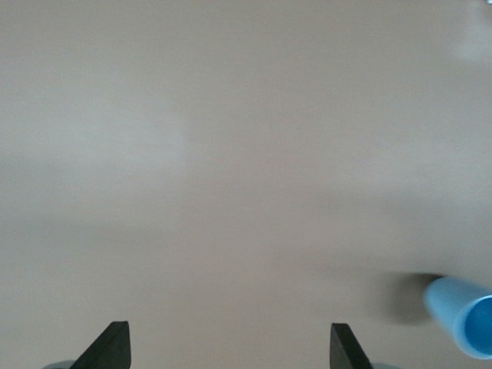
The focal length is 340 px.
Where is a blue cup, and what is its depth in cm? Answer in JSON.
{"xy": [486, 321], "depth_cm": 42.8}
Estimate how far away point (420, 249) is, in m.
0.479
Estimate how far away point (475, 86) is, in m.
0.447
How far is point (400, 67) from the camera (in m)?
0.446
